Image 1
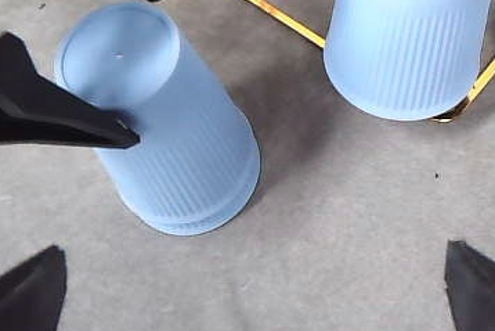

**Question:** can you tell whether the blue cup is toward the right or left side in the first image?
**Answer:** left

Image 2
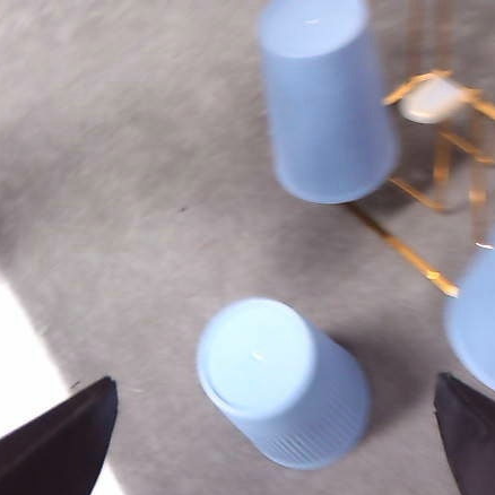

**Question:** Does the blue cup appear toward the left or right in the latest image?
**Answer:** right

